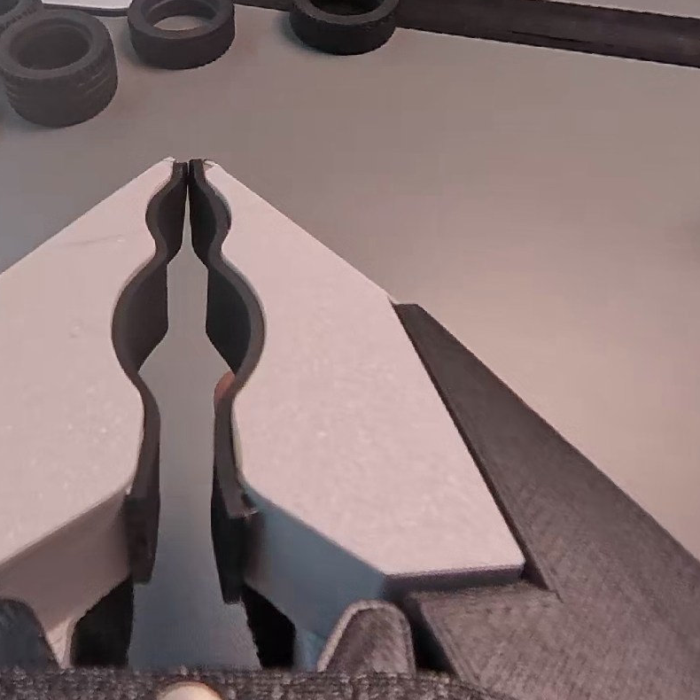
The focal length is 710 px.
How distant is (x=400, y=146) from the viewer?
24.9cm

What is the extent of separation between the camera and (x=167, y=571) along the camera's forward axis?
0.172 meters

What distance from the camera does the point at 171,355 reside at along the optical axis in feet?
0.652

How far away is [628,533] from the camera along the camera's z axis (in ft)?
0.256

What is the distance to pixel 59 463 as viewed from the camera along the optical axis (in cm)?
7.1
